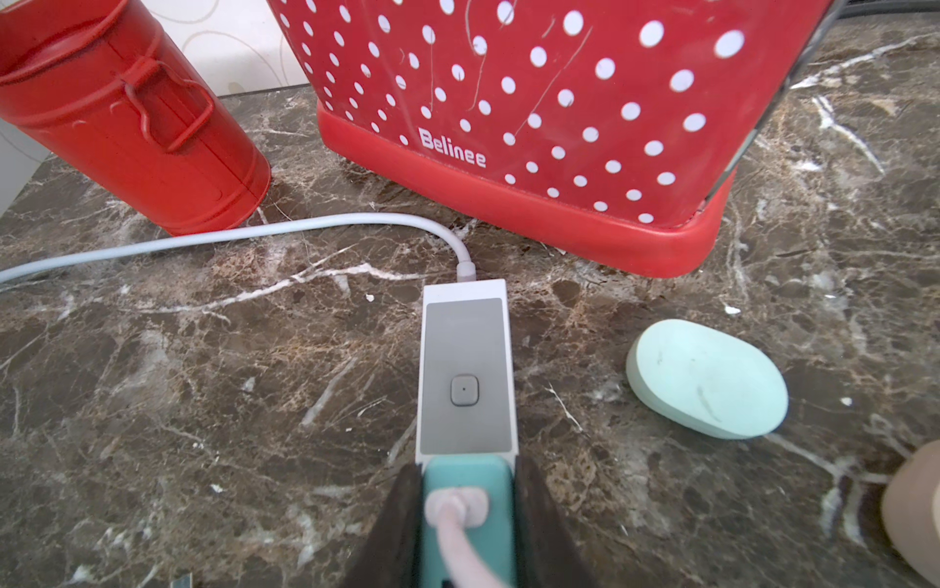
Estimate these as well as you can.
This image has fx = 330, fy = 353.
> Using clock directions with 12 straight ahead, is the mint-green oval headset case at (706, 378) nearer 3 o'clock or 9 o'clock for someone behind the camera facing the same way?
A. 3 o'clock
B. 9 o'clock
A
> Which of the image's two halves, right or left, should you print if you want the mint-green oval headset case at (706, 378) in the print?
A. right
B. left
A
